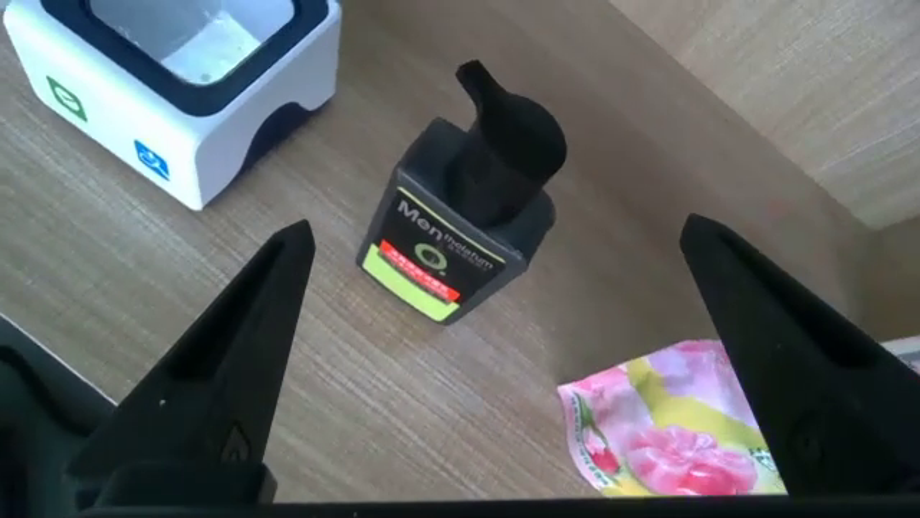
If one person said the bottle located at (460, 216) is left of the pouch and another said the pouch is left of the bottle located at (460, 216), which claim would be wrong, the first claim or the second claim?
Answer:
the second claim
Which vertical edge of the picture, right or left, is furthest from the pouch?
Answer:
left
